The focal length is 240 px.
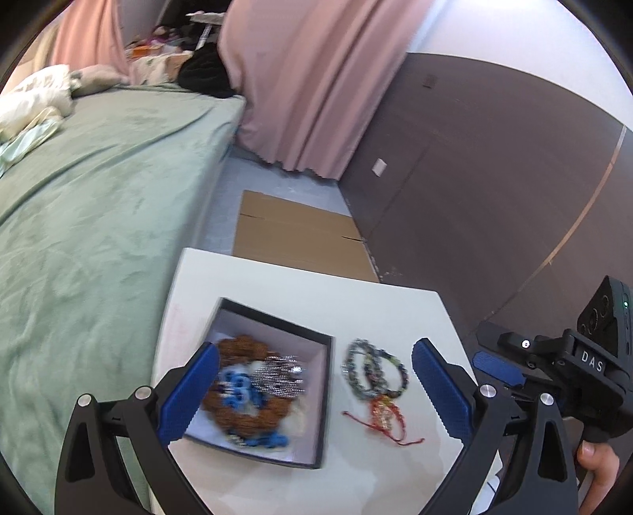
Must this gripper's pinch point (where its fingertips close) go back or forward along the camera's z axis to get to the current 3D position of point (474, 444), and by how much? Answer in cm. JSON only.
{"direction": "back", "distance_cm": 8.9}

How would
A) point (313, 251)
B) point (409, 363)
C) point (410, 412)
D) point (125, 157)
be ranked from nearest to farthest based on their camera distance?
point (410, 412), point (409, 363), point (125, 157), point (313, 251)

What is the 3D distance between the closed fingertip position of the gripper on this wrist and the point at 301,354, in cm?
10.5

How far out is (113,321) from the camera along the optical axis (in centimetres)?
18.0

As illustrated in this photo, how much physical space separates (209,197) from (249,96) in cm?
94.7

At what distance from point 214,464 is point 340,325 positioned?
0.221m

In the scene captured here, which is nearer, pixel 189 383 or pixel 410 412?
pixel 189 383

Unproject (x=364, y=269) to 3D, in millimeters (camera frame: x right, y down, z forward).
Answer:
(242, -7, 1197)

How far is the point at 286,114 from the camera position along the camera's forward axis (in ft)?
4.181

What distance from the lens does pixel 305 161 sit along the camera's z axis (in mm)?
1560

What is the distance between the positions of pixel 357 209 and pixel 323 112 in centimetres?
67.1

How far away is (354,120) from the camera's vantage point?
134.7 centimetres

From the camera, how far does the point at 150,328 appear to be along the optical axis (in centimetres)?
20.5

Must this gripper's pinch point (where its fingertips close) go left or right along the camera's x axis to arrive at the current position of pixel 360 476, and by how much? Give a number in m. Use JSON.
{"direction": "right", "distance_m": 0.044}

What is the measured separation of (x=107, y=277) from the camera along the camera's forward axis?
0.202m

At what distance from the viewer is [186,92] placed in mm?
888

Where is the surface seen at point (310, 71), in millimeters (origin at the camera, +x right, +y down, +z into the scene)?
(-36, -1190, 1091)

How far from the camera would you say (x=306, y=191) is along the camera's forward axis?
1.537 metres

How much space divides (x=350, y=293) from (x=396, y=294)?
9.4 centimetres

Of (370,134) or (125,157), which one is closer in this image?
(125,157)

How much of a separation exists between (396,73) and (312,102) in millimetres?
649

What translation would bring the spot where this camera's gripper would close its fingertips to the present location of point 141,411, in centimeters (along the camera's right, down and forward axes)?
(-5.4, 0.9, -8.0)

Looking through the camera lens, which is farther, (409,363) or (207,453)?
(409,363)

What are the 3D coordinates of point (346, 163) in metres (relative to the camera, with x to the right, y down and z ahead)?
(0.218, -0.774, 1.618)

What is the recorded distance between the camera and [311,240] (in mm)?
1198

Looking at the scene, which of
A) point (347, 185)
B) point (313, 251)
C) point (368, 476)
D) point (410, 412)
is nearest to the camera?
point (368, 476)

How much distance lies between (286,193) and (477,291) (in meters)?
1.163
